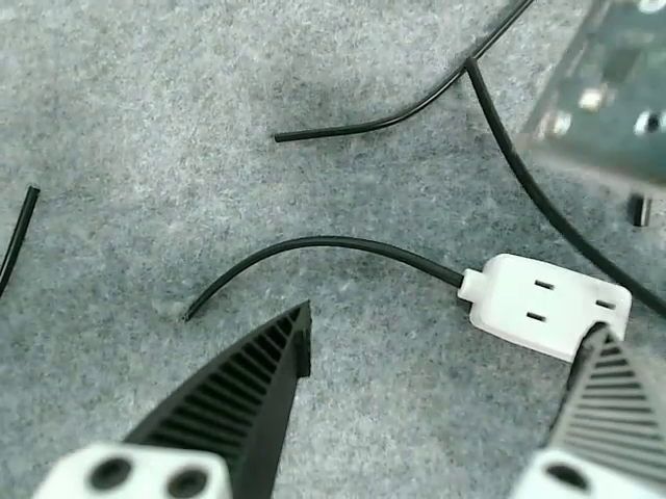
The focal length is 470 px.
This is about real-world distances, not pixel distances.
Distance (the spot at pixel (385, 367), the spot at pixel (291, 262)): 0.057 m
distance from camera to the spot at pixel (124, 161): 0.212 m
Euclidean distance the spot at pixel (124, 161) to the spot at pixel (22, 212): 0.052 m
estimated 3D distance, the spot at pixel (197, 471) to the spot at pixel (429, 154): 0.160 m
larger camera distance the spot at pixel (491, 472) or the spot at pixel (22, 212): the spot at pixel (22, 212)
